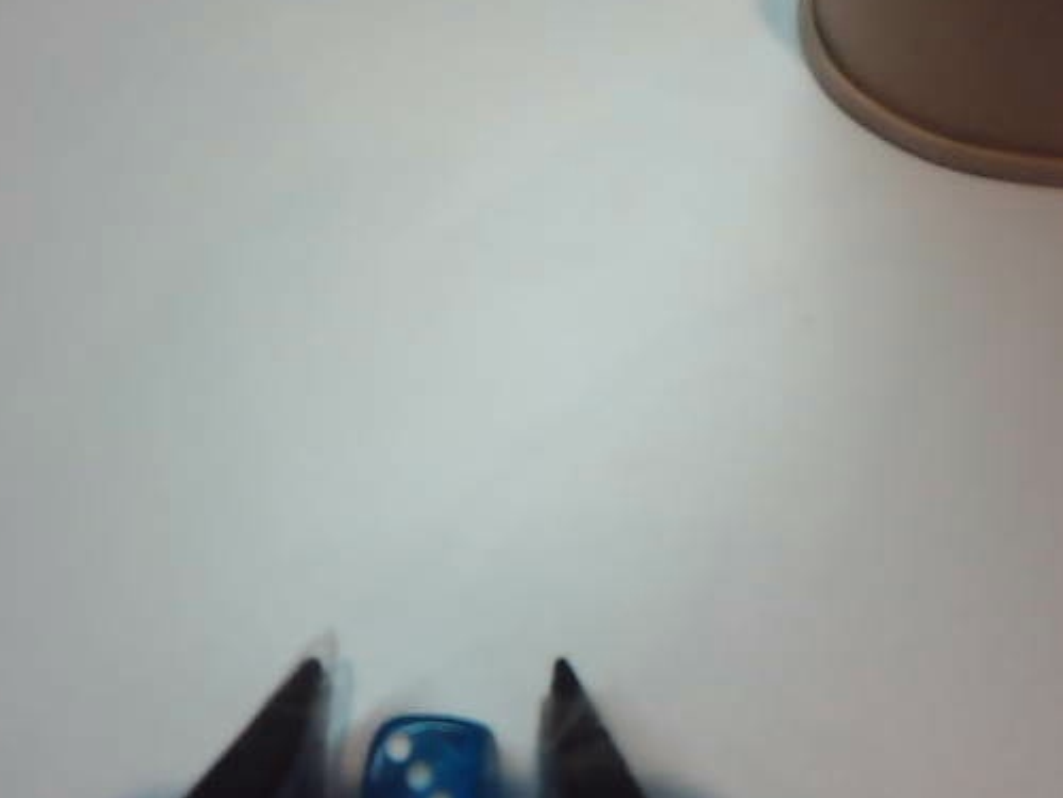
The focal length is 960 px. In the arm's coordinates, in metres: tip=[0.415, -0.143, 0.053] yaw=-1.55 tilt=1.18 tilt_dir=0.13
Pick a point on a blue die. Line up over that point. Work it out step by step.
Blue die: at (422, 773)
Spot straight below the gripper: (459, 723)
Gap right in the picture ≈ -0.003 m
Gap up in the picture ≈ -0.005 m
Picture right, in the arm's axes = (cos(yaw), sin(yaw)) = (cos(-1.55), sin(-1.55)) = (0.021, -1.000)
Picture up, in the arm's axes = (-sin(yaw), cos(yaw)) = (1.000, 0.021)
Move = gap right × picture right + gap up × picture up = -0.003 × (0.021, -1.000) + (-0.005) × (1.000, 0.021) = (-0.005, 0.003) m
Target = tip + move = (0.415, -0.143) + (-0.005, 0.003) = (0.410, -0.140) m
Distance to move = √((-0.005)² + 0.003²) = 0.006 m
Lined up before moving (within 0.02 m)? 0.006 < 0.02, so yes
